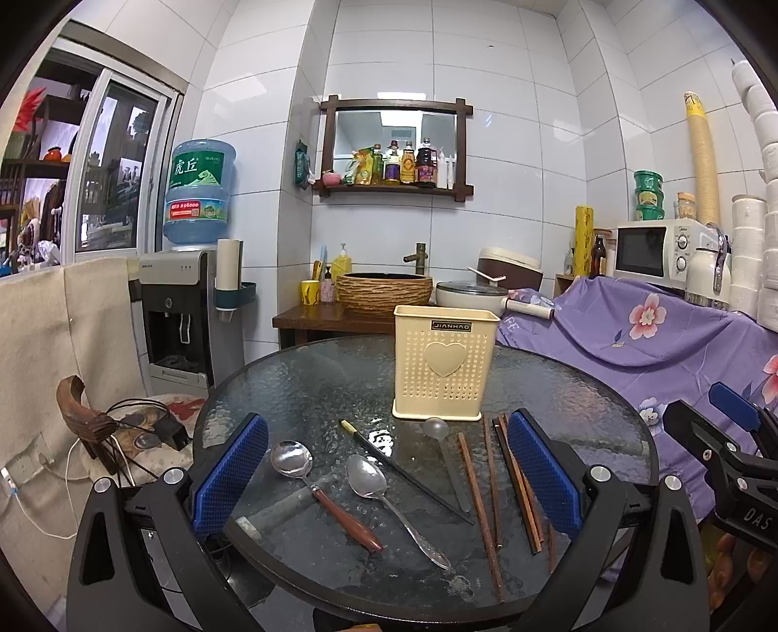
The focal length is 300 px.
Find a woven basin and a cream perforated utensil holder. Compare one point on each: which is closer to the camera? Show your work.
Woven basin: at (384, 289), depth ≈ 102.7 cm
Cream perforated utensil holder: at (445, 362), depth ≈ 39.5 cm
Depths: 39.5 < 102.7
Closer: cream perforated utensil holder
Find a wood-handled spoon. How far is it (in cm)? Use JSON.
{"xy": [321, 491], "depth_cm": 25.7}
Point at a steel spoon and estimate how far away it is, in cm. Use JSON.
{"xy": [389, 501], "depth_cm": 25.9}
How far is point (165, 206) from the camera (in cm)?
78.3
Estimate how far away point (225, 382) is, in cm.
49.2
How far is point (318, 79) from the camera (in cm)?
110.2
